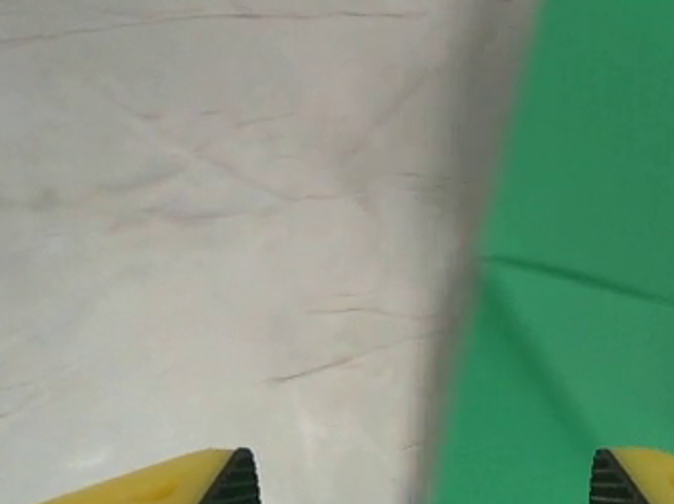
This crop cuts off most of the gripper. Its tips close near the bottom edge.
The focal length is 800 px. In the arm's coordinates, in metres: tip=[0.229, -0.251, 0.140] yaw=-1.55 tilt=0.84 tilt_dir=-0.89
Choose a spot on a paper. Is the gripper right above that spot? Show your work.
Paper: at (650, 271)
Going straight down, the gripper lands at: (73, 352)
Gap right in the picture ≈ 0.131 m
Gap up in the picture ≈ 0.015 m
Picture right, in the arm's axes = (cos(yaw), sin(yaw)) = (cos(-1.55), sin(-1.55)) = (0.021, -1.000)
Picture up, in the arm's axes = (-sin(yaw), cos(yaw)) = (1.000, 0.021)
Move = gap right × picture right + gap up × picture up = 0.131 × (0.021, -1.000) + 0.015 × (1.000, 0.021) = (0.018, -0.131) m
Target = tip + move = (0.229, -0.251) + (0.018, -0.131) = (0.247, -0.382) m
Length of the move = √(0.018² + (-0.131)²) = 0.132 m
Lined up (within 0.02 m)? 0.132 ≥ 0.02, so no
